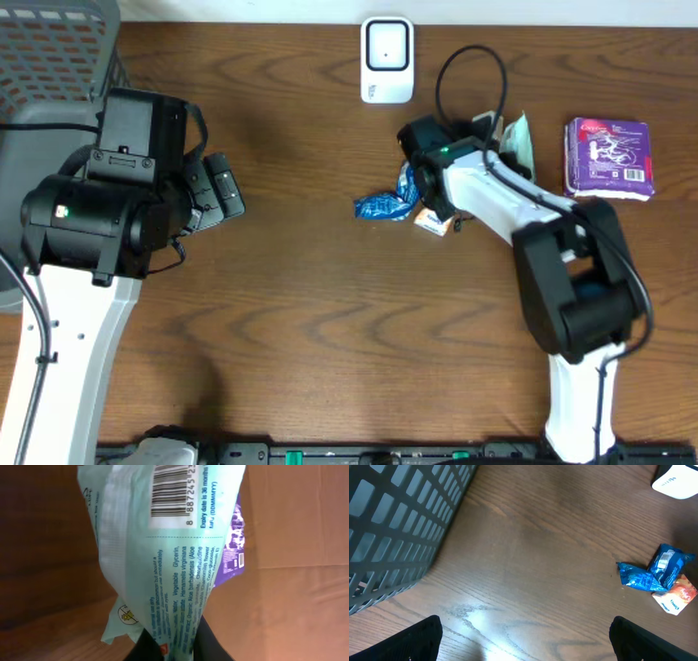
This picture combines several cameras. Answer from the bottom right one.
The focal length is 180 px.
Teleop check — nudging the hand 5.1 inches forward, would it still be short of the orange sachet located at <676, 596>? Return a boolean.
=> True
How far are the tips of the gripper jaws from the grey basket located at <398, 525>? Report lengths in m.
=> Approx. 0.176 meters.
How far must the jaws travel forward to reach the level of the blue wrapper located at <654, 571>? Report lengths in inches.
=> Approx. 10.0 inches.
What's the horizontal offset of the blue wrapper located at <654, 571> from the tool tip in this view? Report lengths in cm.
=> 27.3 centimeters to the right.
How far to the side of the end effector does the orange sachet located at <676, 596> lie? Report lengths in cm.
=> 31.5 centimeters to the right.
